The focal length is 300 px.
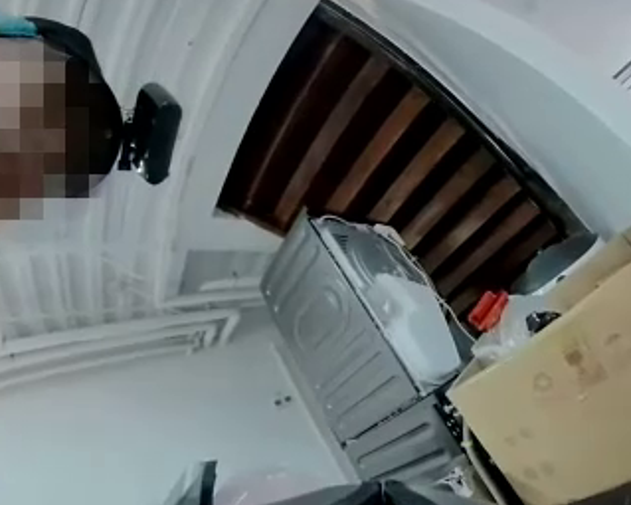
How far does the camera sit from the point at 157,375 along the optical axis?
2.260m

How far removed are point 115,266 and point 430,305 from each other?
2.060m

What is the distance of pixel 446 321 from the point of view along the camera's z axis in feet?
3.404

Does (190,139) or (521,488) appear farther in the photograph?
(190,139)

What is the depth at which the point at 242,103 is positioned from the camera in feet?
4.805

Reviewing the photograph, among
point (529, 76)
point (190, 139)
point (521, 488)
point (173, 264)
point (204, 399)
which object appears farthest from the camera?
point (204, 399)

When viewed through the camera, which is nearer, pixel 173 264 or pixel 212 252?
pixel 173 264

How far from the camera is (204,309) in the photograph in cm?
238.3

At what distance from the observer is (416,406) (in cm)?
78.9

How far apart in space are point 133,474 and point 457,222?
9.625 feet

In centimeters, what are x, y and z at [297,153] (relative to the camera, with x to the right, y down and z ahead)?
(-11.5, -59.1, 184.2)

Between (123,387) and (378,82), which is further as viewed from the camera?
(123,387)

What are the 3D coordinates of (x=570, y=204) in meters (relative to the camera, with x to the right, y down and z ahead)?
(1.748, -0.442, 1.673)

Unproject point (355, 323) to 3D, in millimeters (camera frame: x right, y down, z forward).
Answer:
(130, 239, 987)

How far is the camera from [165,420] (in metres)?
2.029

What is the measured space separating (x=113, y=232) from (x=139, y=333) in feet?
2.516

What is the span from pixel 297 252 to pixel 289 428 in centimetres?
187.8

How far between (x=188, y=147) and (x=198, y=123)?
12.9cm

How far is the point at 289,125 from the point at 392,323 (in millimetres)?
1255

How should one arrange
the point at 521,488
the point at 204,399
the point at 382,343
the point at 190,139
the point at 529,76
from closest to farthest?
the point at 521,488, the point at 529,76, the point at 382,343, the point at 190,139, the point at 204,399

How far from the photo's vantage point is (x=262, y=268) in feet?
8.457

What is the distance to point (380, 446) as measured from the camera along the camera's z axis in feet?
2.902

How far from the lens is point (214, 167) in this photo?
1.644 meters
